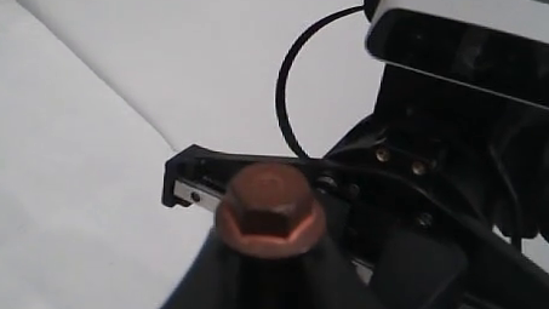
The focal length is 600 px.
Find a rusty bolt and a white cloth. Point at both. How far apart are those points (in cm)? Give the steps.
Rusty bolt: at (268, 212), depth ≈ 9.5 cm
White cloth: at (29, 246), depth ≈ 52.8 cm
Gap across the image ≈ 22.8 cm
Depth gap = 52.8 - 9.5 = 43.3 cm
Straight-line distance = √(gap across the image² + depth gap²) = √(22.8² + 43.3²) = 48.9 cm
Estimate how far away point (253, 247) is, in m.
0.10
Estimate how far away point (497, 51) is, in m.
0.18
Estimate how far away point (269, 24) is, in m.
0.76
